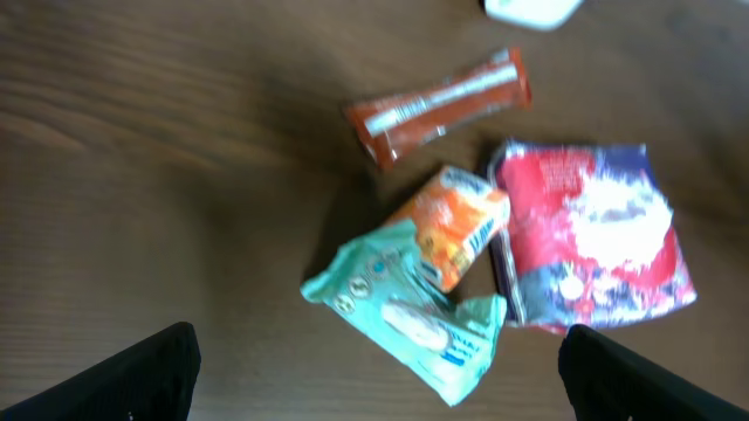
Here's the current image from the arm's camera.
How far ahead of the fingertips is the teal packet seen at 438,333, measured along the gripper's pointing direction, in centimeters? ~8.6 cm
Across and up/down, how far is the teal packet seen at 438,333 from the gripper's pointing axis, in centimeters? right by 3.3 cm, down by 7.9 cm
